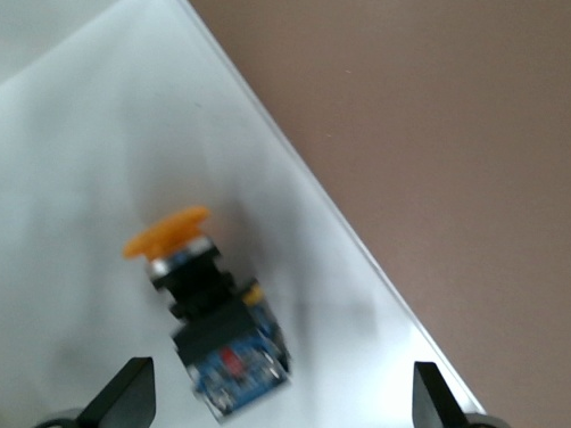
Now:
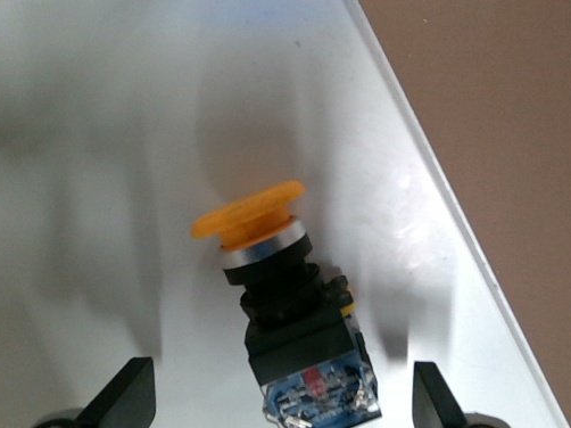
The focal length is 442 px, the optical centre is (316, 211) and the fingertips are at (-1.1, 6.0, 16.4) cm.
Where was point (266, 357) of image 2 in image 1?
[191, 347]
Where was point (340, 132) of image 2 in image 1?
[239, 167]
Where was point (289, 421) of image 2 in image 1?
[216, 399]
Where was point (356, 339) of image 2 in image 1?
[258, 323]
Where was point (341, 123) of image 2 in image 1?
[239, 159]
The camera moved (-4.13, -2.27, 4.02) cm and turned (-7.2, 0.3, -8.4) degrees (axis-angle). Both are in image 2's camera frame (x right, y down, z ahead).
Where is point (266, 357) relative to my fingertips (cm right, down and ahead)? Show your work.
Same point in image 1: (191, 347)
Lens distortion: small
With the camera's turn undone = (191, 347) rotated by (7.2, -0.3, 8.4) degrees = (178, 269)
Parallax in x = 178 - 266 = -88 px
Pixels from centre = 178 - 316 = -138 px
Depth = (focal length × move right - pixels from centre × move ahead) / parallax = (442 × (-4.13) - (-138) × 4.02) / (-88) = (-1825.46 - (-554.76)) / (-88) = -1270.7 / (-88) = 14.4 cm
Right of the camera = (x - centre x) × depth / focal length = (266 - 316) × 14.4 / 442 = -1.6 cm
Down from the camera = (y - centre y) × depth / focal length = (357 - 211) × 14.4 / 442 = 4.8 cm
Offset = (right, down, depth) - fingertips = (-1.6, 4.8, 14.4) - (-1.1, 6.0, 16.4) = (-0.5, -1.2, -2.0) cm
If I closed now, would that point be between the fingertips? maybe
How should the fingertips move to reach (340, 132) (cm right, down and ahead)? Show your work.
Same point in image 1: (239, 167)
Lens distortion: small
With the camera's turn undone = (239, 167) rotated by (7.2, -0.3, 8.4) degrees = (246, 99)
Parallax in x = 246 - 340 = -94 px
Pixels from centre = 246 - 316 = -70 px
Depth = (focal length × move right - pixels from centre × move ahead) / parallax = (442 × (-4.13) - (-70) × 4.02) / (-94) = (-1825.46 - (-281.4)) / (-94) = -1544.06 / (-94) = 16.4 cm
Right of the camera = (x - centre x) × depth / focal length = (340 - 316) × 16.4 / 442 = 0.9 cm
Down from the camera = (y - centre y) × depth / focal length = (132 - 211) × 16.4 / 442 = -2.9 cm
Offset = (right, down, depth) - fingertips = (0.9, -2.9, 16.4) - (-1.1, 6.0, 16.4) = (2.0, -8.9, 0.0) cm
If I closed now, would that point be between the fingertips? no
